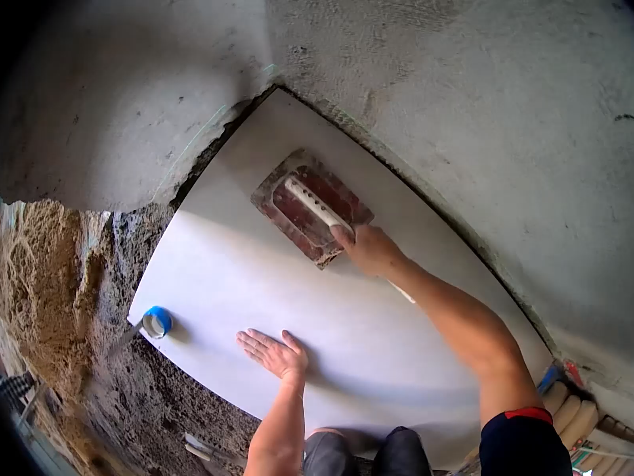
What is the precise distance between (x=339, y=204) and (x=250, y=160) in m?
0.257

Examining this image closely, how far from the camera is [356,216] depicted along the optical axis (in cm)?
47.7

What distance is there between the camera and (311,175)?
0.478 meters

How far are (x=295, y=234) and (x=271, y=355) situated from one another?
0.286m

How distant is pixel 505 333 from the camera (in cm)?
24.4

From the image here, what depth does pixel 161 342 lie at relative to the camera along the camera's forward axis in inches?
20.25

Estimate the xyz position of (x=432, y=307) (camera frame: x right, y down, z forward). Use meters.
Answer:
(0.169, 0.102, 0.320)

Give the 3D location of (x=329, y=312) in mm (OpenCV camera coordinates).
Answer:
(26, 167, 532)

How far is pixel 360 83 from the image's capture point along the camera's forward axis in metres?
0.309

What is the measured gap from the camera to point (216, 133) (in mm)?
490

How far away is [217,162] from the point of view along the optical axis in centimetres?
53.9

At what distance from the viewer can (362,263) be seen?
38.6 centimetres

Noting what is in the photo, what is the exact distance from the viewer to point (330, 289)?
1.740 ft

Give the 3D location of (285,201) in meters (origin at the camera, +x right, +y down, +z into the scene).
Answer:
(-0.063, -0.072, 0.474)

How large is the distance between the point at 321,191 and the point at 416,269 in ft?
0.763

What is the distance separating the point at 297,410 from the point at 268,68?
2.298ft

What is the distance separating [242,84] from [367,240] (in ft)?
1.255

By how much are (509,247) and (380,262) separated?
0.283 m
